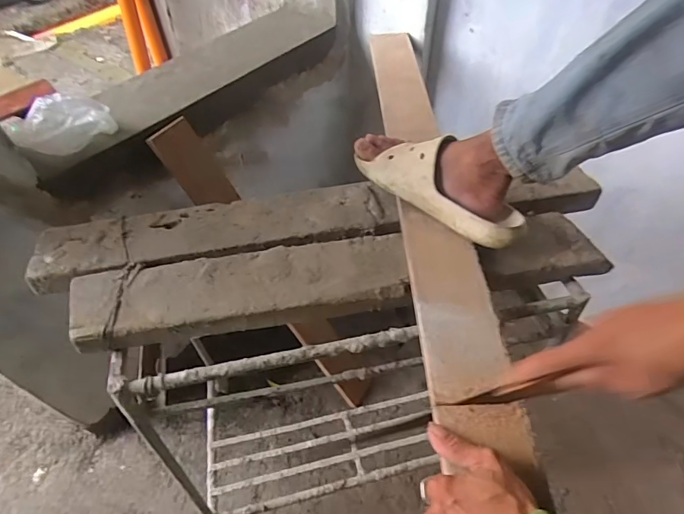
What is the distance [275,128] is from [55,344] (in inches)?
26.82

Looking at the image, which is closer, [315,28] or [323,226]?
[323,226]

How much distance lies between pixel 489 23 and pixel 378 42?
0.781 feet

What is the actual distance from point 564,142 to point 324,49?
73.2 centimetres

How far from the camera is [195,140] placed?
0.92 metres

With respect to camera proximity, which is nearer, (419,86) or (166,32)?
(419,86)

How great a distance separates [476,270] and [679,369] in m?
0.26

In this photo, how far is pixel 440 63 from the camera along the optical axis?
1023 millimetres

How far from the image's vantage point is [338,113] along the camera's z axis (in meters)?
1.22

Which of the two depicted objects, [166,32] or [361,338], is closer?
[361,338]

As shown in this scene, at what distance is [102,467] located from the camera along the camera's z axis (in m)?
1.12

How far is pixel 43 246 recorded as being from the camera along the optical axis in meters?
0.62

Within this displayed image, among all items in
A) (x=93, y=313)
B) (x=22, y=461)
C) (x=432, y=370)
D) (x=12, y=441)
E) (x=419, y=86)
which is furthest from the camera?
(x=12, y=441)

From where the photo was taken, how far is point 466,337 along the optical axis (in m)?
0.50

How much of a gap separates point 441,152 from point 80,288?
0.50m

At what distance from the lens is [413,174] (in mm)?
590

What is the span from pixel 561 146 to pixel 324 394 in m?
0.95

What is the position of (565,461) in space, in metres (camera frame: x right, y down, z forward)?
(0.543, 0.497, 1.072)

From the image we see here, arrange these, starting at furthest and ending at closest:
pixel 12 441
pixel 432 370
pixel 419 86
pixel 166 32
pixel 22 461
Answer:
pixel 166 32, pixel 12 441, pixel 22 461, pixel 419 86, pixel 432 370

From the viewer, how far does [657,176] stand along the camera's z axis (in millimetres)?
935

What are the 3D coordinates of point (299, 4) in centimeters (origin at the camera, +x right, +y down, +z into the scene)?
(-11.0, -64.3, 112.8)

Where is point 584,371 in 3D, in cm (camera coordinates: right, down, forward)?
(20.4, 9.6, 37.1)

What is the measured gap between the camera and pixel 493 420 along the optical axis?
43.1 cm
